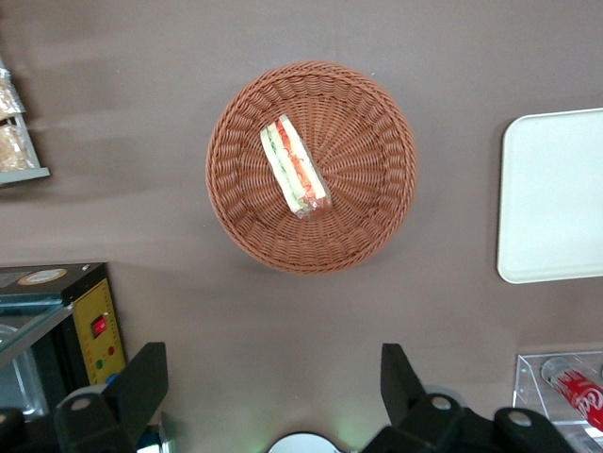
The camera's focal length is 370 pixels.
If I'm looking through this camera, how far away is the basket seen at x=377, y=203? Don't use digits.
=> fifty-five centimetres
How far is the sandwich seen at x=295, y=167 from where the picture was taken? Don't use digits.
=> forty-six centimetres
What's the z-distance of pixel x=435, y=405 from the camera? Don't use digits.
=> ten centimetres
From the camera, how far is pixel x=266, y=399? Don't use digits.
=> sixty-seven centimetres
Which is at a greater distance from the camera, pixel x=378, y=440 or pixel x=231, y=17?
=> pixel x=231, y=17
